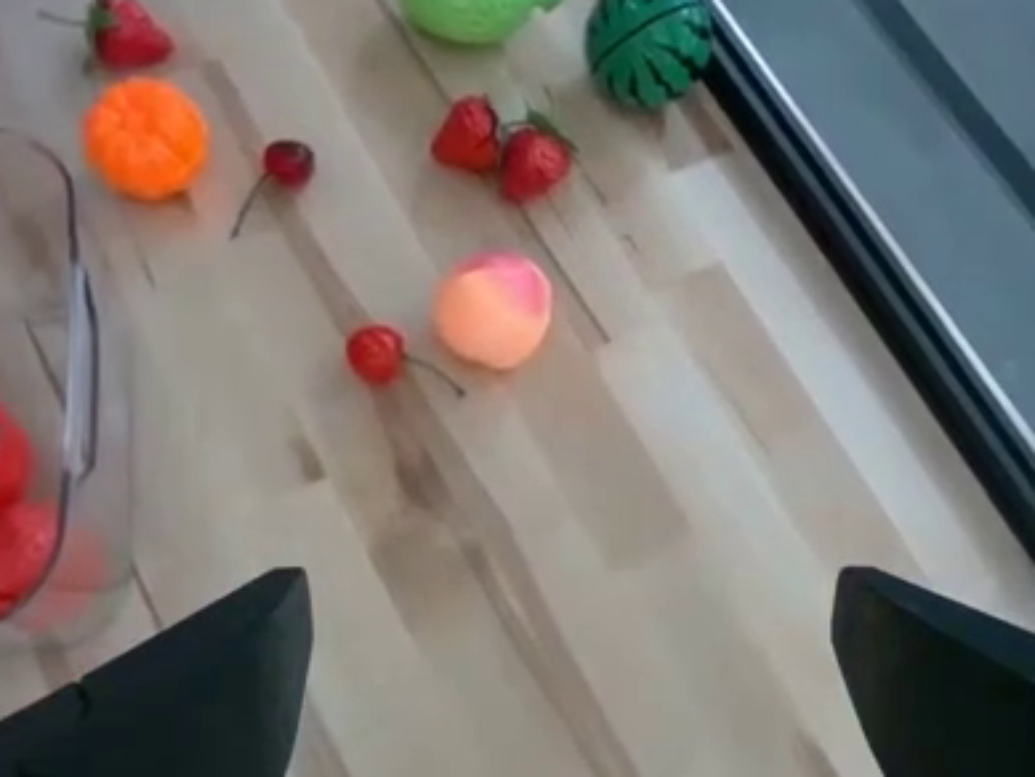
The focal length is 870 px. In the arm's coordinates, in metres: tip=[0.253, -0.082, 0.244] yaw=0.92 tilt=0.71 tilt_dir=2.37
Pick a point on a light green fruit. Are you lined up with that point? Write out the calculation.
Light green fruit: pixel (461, 19)
Spot straight below the gripper: (474, 718)
Gap right in the image ≈ -0.017 m
Gap up in the image ≈ 0.328 m
Image right, in the arm's axes = (cos(yaw), sin(yaw)) = (cos(0.92), sin(0.92)) = (0.606, 0.796)
Image up, in the arm's axes = (-sin(yaw), cos(yaw)) = (-0.796, 0.606)
Move = gap right × image right + gap up × image up = -0.017 × (0.606, 0.796) + 0.328 × (-0.796, 0.606) = (-0.271, 0.185) m
Goal = tip + move = (0.253, -0.082) + (-0.271, 0.185) = (-0.018, 0.103) m
Distance to move = √((-0.271)² + 0.185²) = 0.328 m
Lined up (within 0.02 m)? 0.328 ≥ 0.02, so no
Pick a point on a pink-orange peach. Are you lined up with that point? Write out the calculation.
Pink-orange peach: pixel (493, 296)
Spot straight below the gripper: (474, 718)
Gap right in the image ≈ 0.000 m
Gap up in the image ≈ 0.165 m
Image right, in the arm's axes = (cos(yaw), sin(yaw)) = (cos(0.92), sin(0.92)) = (0.606, 0.796)
Image up, in the arm's axes = (-sin(yaw), cos(yaw)) = (-0.796, 0.606)
Move = gap right × image right + gap up × image up = 0.000 × (0.606, 0.796) + 0.165 × (-0.796, 0.606) = (-0.131, 0.100) m
Goal = tip + move = (0.253, -0.082) + (-0.131, 0.100) = (0.122, 0.018) m
Distance to move = √((-0.131)² + 0.100²) = 0.165 m
Lined up (within 0.02 m)? 0.165 ≥ 0.02, so no
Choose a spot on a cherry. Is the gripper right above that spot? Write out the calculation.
Cherry: pixel (291, 163)
Spot straight below the gripper: (474, 718)
Gap right in the image ≈ -0.091 m
Gap up in the image ≈ 0.242 m
Image right, in the arm's axes = (cos(yaw), sin(yaw)) = (cos(0.92), sin(0.92)) = (0.606, 0.796)
Image up, in the arm's axes = (-sin(yaw), cos(yaw)) = (-0.796, 0.606)
Move = gap right × image right + gap up × image up = -0.091 × (0.606, 0.796) + 0.242 × (-0.796, 0.606) = (-0.248, 0.074) m
Goal = tip + move = (0.253, -0.082) + (-0.248, 0.074) = (0.005, -0.008) m
Distance to move = √((-0.248)² + 0.074²) = 0.259 m
Lined up (within 0.02 m)? 0.259 ≥ 0.02, so no
